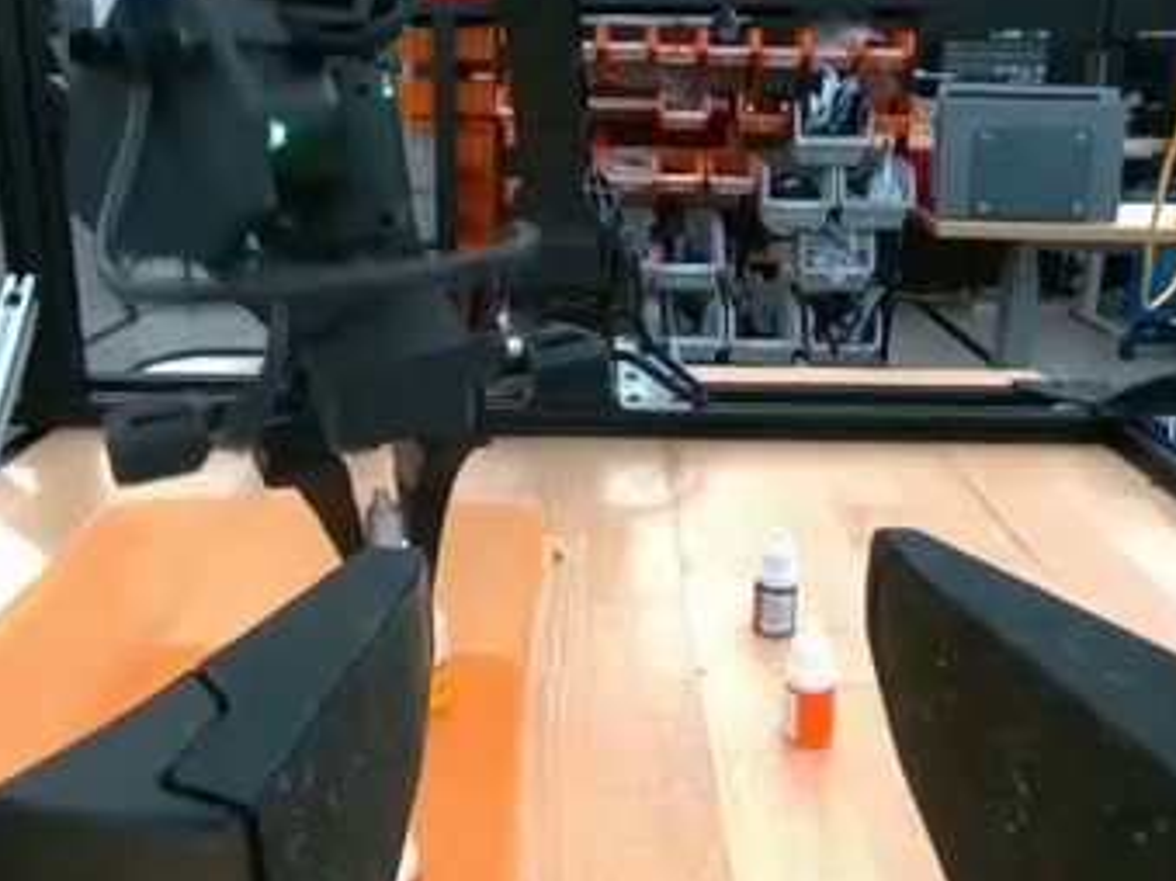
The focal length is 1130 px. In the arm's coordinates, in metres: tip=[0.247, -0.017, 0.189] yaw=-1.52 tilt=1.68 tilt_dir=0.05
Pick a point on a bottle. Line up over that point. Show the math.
Bottle: at (813, 674)
Going straight down, the gripper lands: below the picture
Gap right in the picture ≈ 0.093 m
Gap up in the picture ≈ 0.286 m
Picture right, in the arm's axes = (cos(yaw), sin(yaw)) = (cos(-1.52), sin(-1.52)) = (0.051, -0.999)
Picture up, in the arm's axes = (-sin(yaw), cos(yaw)) = (0.999, 0.051)
Move = gap right × picture right + gap up × picture up = 0.093 × (0.051, -0.999) + 0.286 × (0.999, 0.051) = (0.290, -0.078) m
New position = tip + move = (0.247, -0.017) + (0.290, -0.078) = (0.537, -0.095) m
Distance to move = √(0.290² + (-0.078)²) = 0.300 m
Lined up to begin with (within 0.02 m)? 0.300 ≥ 0.02, so no
